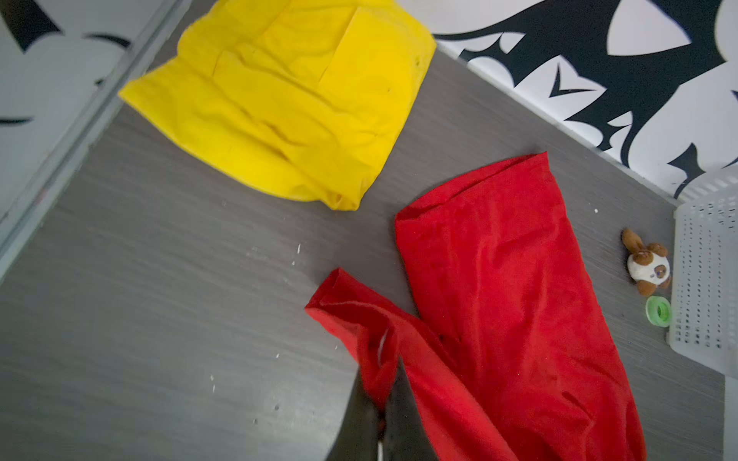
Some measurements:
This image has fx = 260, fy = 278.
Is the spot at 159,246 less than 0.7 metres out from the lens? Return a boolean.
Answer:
True
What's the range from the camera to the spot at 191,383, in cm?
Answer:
Approximately 28.0 centimetres.
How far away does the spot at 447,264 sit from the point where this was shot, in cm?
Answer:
Somewhere near 36.7 centimetres.
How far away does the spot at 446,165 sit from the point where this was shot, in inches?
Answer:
It's roughly 16.1 inches from the lens.
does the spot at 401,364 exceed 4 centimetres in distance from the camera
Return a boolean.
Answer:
True
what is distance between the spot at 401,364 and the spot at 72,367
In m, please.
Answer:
Roughly 0.363 metres in a straight line.
